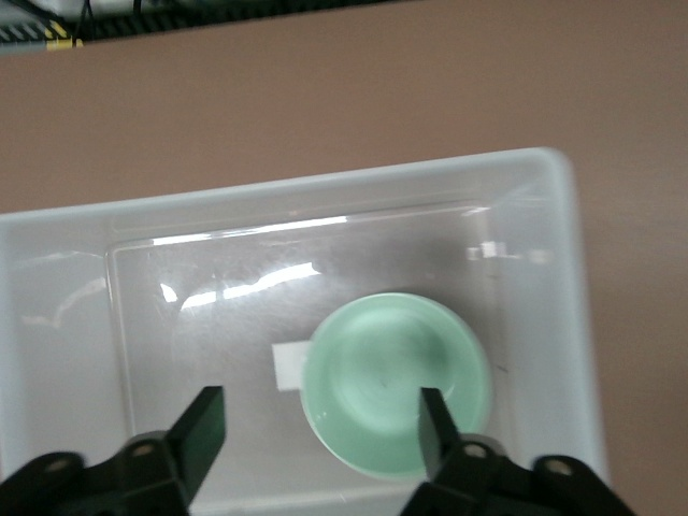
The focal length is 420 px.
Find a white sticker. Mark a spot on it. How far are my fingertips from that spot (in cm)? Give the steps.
Where the fingertips would meet: pixel (321, 420), depth ≈ 16.4 cm
White sticker: pixel (285, 369), depth ≈ 31.8 cm
Ahead = object depth - fingertip depth = 31.8 - 16.4 = 15.4 cm
Right of the fingertips ≈ -3.7 cm
Down from the fingertips ≈ 1.9 cm
Straight-line distance = sqrt(ahead^2 + right^2 + down^2) = sqrt(15.4^2 + (-3.7)^2 + 1.9^2) = 16.0 cm
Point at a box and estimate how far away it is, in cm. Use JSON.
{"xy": [66, 321], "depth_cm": 27.9}
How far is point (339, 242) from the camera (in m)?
0.32
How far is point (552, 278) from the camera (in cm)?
23.9
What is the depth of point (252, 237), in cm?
31.8
